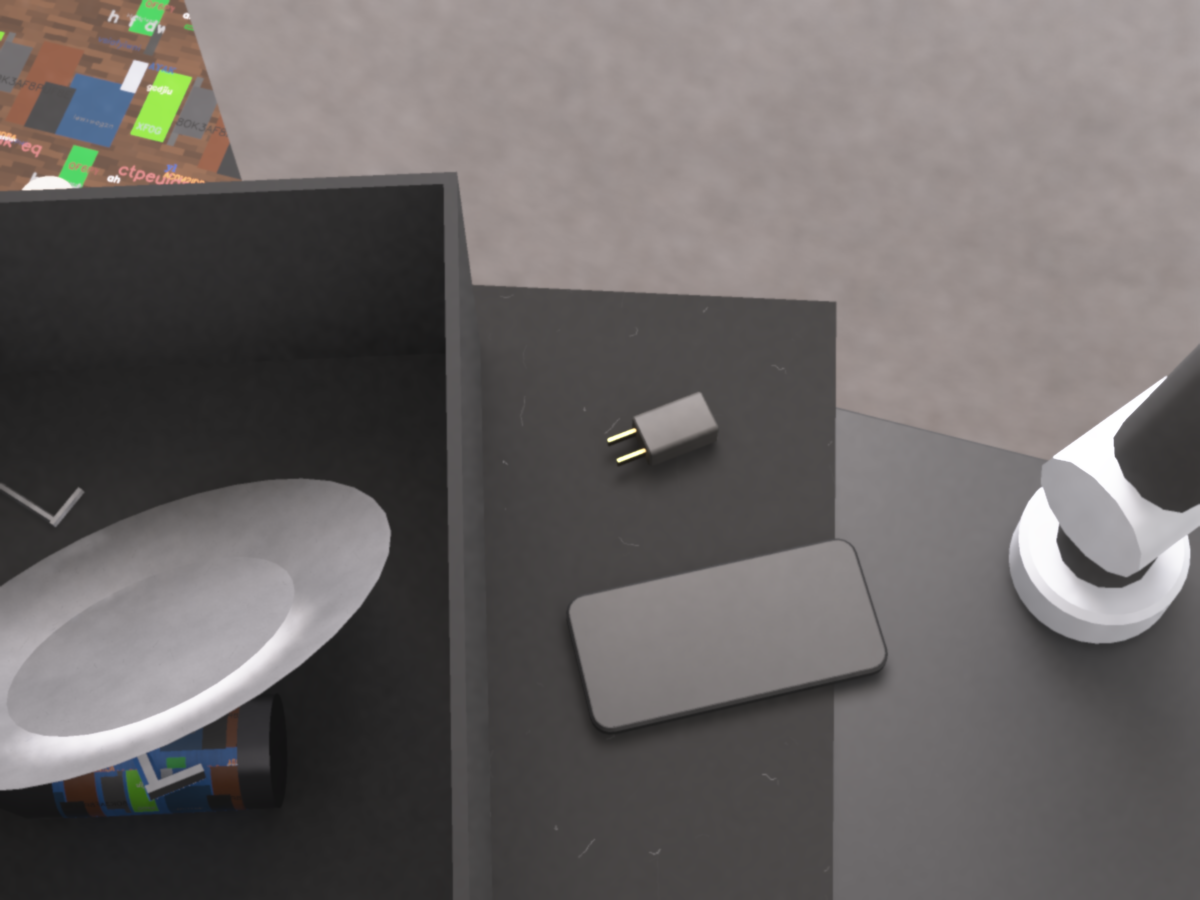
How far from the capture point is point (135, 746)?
79.3 cm

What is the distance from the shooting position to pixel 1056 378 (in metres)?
1.52

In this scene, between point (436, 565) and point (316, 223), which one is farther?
point (436, 565)

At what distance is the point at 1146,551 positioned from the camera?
0.86 m

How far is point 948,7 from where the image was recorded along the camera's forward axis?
1168 mm

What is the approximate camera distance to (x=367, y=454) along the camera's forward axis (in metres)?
1.02

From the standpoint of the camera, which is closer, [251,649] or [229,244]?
[251,649]

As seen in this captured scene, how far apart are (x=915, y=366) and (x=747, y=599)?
0.64 meters

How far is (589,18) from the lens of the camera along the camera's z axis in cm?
127.8

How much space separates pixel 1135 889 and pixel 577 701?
28.4 centimetres

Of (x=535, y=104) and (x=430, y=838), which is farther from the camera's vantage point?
(x=535, y=104)

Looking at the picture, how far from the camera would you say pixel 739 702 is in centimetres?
95.4

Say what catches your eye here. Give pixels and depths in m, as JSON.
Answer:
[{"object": "plate", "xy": [175, 620], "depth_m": 0.909}]

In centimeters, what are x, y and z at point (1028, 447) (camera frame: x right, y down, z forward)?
(36.6, -0.2, 164.0)

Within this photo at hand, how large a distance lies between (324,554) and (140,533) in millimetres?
133

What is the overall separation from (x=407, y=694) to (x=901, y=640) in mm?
251

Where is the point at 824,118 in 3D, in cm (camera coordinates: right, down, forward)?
(15.2, -22.5, 130.3)

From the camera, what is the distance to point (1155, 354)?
4.761 ft
